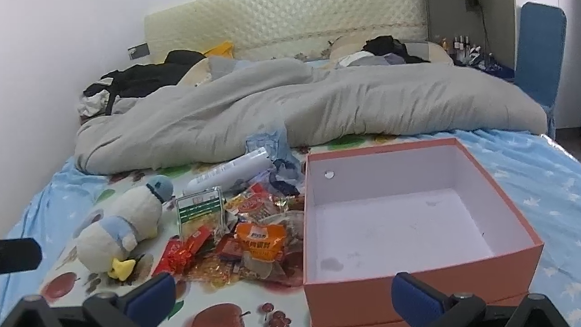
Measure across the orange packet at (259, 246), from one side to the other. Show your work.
Real size: about 5.7 cm
Edge pixels: (259, 260), (261, 225)
Apparent size = sqrt((261 - 259)^2 + (260 - 225)^2) = 35 px
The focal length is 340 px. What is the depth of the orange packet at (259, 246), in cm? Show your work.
Distance = focal length * real size / apparent size = 340 * 5.7 / 35 = 55.4 cm
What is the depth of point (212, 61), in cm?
130.7
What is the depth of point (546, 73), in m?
1.25
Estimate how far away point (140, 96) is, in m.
1.52
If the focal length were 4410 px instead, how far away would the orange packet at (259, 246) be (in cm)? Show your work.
Distance = focal length * real size / apparent size = 4410 * 5.7 / 35 = 718.2 cm
